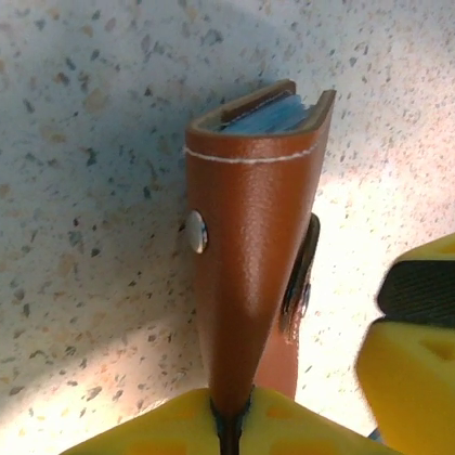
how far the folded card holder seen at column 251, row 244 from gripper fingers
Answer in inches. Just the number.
1.8
